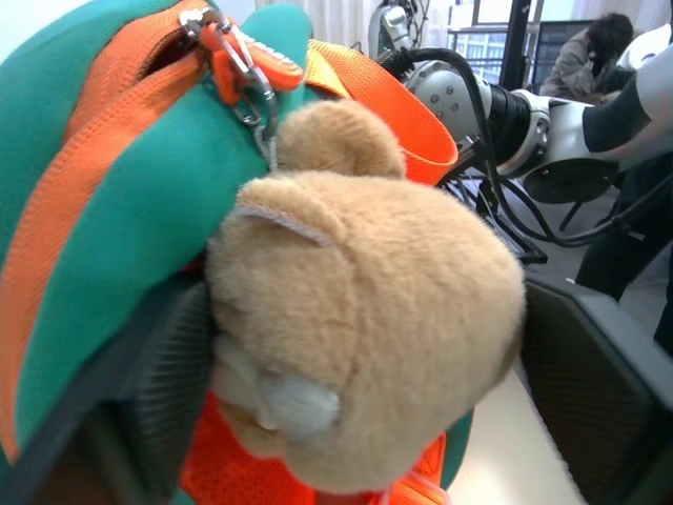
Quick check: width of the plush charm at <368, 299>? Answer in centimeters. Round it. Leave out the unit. 7
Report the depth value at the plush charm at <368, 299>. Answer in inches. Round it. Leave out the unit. 3
